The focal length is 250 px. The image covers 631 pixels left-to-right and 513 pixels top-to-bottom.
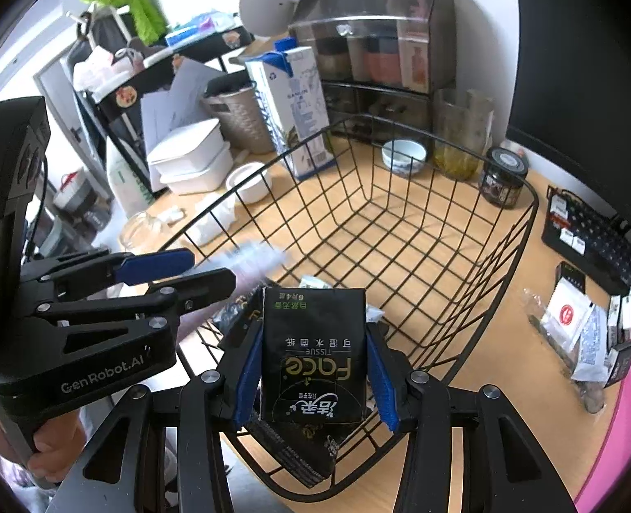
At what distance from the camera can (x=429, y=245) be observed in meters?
0.274

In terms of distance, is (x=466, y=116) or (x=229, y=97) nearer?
(x=466, y=116)

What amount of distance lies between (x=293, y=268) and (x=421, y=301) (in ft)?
0.485

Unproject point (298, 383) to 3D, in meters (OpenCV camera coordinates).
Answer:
(-0.007, 0.052, 0.096)

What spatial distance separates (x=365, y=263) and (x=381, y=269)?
19 millimetres

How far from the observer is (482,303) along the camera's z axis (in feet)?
0.723

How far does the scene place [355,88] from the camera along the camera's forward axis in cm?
31.7

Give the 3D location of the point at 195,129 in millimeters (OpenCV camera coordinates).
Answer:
(-221, -240, 394)

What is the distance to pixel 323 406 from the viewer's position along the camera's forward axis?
0.093m

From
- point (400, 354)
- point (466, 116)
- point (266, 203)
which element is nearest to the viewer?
point (400, 354)

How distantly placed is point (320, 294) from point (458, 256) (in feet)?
0.719

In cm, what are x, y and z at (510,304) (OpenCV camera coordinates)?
(20.8, 4.9, 21.0)

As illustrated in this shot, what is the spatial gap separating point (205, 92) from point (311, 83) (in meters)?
0.285

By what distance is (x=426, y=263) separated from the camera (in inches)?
10.31

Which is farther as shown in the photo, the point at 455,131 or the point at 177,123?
the point at 177,123

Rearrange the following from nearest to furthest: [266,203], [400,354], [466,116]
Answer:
1. [400,354]
2. [466,116]
3. [266,203]

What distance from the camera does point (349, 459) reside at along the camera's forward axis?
0.542 ft

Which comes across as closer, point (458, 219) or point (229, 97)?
point (458, 219)

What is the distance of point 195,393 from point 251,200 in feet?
1.096

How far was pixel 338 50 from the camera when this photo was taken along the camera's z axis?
0.901 feet

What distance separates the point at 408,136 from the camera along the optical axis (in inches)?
12.61

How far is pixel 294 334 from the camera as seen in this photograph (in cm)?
10.4

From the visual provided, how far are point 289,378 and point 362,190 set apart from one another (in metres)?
0.293
